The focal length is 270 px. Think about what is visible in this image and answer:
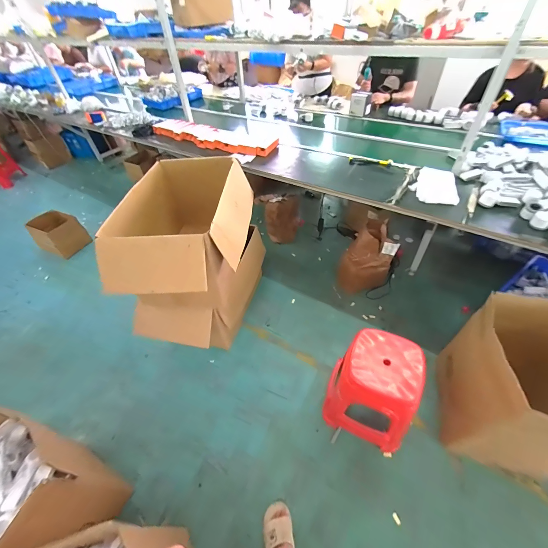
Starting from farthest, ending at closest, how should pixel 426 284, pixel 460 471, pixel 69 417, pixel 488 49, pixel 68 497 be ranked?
pixel 426 284, pixel 69 417, pixel 460 471, pixel 488 49, pixel 68 497

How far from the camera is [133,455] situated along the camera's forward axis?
4.243 feet

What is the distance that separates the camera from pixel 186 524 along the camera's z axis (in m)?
1.116

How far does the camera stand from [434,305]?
185.5 cm

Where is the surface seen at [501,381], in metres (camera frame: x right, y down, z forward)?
(0.866, 0.409, 1.008)

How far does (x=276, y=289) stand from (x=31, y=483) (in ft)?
4.765

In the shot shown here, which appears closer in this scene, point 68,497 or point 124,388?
point 68,497

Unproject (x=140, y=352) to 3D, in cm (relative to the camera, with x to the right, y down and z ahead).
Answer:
(-82.8, 48.9, 164.5)

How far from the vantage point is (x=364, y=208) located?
2.123 metres

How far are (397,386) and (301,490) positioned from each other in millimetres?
675

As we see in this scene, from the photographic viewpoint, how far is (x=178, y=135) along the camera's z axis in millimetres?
1936

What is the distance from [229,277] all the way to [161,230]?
558 millimetres

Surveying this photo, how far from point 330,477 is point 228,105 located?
278.7cm

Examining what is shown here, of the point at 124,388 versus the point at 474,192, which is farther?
the point at 124,388

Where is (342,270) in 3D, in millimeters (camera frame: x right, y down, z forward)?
(449, -24, 1742)

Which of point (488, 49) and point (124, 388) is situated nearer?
point (488, 49)

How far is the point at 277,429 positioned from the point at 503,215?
1445mm

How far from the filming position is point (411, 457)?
3.999ft

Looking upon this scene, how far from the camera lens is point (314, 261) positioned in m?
2.190

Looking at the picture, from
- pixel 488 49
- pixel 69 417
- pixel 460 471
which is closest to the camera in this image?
pixel 488 49

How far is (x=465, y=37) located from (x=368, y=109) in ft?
3.147

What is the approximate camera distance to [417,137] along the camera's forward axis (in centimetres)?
214.4

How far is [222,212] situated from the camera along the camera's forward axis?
1108 mm
